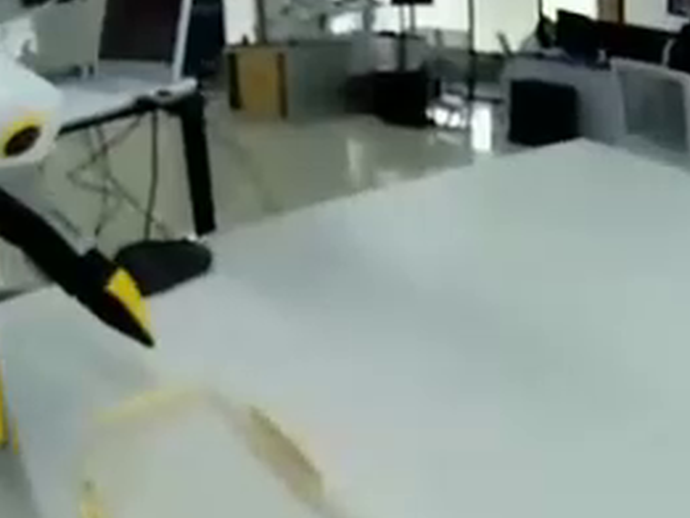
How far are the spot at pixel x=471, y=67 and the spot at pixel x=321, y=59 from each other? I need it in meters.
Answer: 1.26
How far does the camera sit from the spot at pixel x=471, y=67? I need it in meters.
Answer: 4.41
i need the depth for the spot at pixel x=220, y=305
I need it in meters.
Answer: 0.43
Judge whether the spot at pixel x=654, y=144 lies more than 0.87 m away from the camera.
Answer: yes
